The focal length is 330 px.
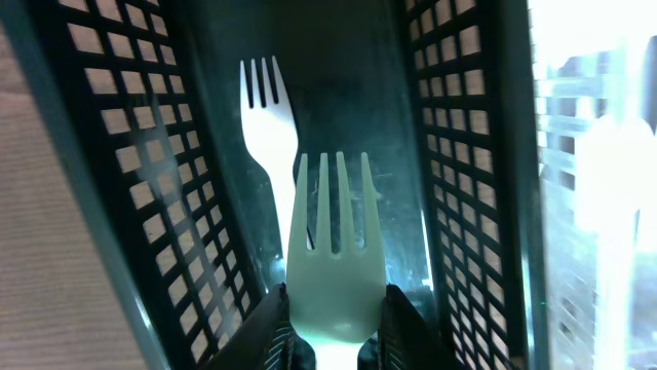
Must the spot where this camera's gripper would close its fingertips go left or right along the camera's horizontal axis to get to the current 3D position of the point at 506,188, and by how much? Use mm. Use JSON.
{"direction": "right", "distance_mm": 53}

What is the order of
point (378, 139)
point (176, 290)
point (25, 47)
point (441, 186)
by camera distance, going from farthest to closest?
point (378, 139)
point (441, 186)
point (176, 290)
point (25, 47)

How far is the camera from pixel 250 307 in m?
0.174

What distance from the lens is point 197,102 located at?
0.158m

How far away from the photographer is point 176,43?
14.8cm

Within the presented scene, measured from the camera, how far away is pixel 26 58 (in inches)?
3.29

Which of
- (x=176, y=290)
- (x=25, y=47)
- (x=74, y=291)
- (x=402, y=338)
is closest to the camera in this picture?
(x=402, y=338)

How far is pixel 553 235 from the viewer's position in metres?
0.183

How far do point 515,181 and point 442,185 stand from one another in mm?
56

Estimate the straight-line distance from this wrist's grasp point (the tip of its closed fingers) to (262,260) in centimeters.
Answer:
9.8

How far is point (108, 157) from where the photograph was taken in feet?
0.322

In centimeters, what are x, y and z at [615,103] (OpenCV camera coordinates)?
(14.3, -4.1, 16.5)

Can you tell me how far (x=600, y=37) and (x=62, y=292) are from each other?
324mm

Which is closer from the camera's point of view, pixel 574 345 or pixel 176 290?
pixel 176 290

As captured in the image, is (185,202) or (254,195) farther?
(254,195)

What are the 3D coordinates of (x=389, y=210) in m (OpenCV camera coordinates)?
(0.032, 0.014, 0.182)

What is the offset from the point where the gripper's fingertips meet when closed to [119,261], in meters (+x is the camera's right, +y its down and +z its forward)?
(-0.062, -0.011, 0.003)

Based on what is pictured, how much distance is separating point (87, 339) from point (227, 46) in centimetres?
19.8

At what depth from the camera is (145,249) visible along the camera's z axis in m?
0.107

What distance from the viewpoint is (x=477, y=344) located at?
149mm

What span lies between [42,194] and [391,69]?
0.200 m

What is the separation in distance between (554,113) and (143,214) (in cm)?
19.0

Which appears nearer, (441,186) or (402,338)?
(402,338)

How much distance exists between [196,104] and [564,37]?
180 mm

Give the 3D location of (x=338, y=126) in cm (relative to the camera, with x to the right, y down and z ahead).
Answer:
(0.4, -3.0, 17.1)

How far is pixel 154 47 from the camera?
0.429ft

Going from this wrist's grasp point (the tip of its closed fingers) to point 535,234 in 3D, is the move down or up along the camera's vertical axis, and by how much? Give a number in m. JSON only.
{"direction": "up", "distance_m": 0.019}
